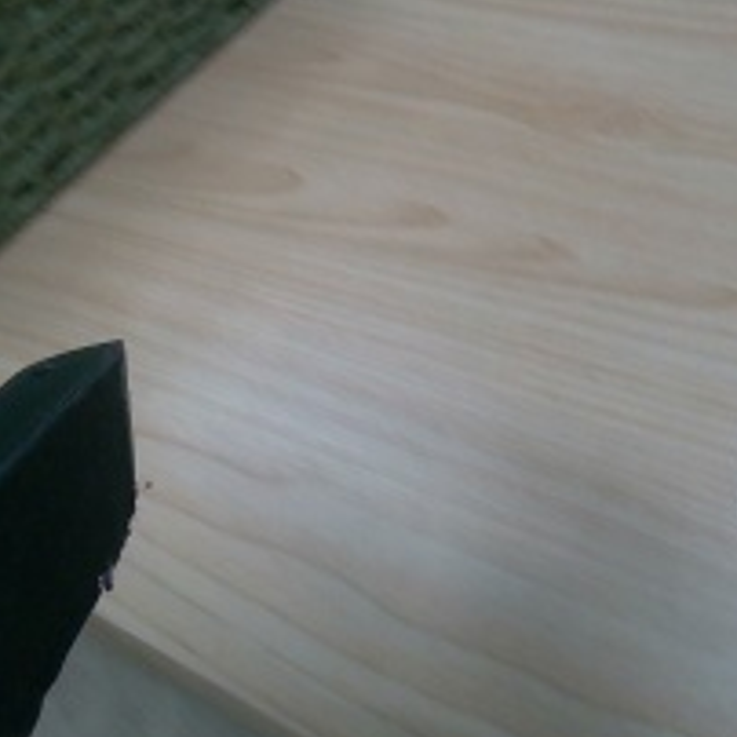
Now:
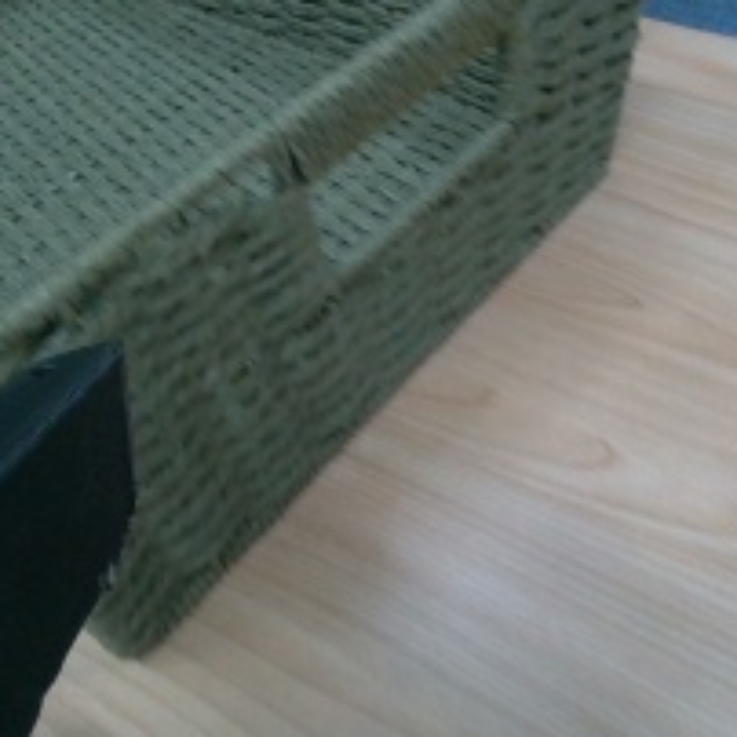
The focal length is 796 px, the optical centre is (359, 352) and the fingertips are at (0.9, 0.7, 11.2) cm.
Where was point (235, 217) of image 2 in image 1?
out of view
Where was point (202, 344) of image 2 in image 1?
out of view
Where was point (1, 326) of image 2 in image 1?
out of view
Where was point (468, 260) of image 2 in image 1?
[150, 18]
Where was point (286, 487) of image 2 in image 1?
out of view
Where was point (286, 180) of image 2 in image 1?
out of view
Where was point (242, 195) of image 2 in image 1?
out of view
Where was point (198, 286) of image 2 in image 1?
out of view
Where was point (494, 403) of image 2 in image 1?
[192, 152]
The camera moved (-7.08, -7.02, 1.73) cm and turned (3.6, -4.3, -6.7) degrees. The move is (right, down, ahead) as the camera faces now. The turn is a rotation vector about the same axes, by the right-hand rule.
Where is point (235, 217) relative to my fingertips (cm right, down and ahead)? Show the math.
Same point in image 1: out of view, so can't triangulate
Depth by eye: about 16.1 cm
Right of the camera = (x - centre x) * depth / focal length = (235 - 359) * 16.1 / 796 = -2.5 cm
Down from the camera = (y - centre y) * depth / focal length = (217 - 352) * 16.1 / 796 = -2.7 cm
From the fingertips = (right, down, depth) - fingertips = (-2.5, -2.7, 16.1) - (0.9, 0.7, 11.2) = (-3.4, -3.4, 4.9) cm
Between the fingers? no
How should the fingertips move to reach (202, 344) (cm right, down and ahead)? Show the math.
Same point in image 1: out of view, so can't triangulate
Depth by eye: about 17.1 cm
Right of the camera = (x - centre x) * depth / focal length = (202 - 359) * 17.1 / 796 = -3.4 cm
Down from the camera = (y - centre y) * depth / focal length = (344 - 352) * 17.1 / 796 = -0.2 cm
From the fingertips = (right, down, depth) - fingertips = (-3.4, -0.2, 17.1) - (0.9, 0.7, 11.2) = (-4.3, -0.9, 5.9) cm
Between the fingers? no
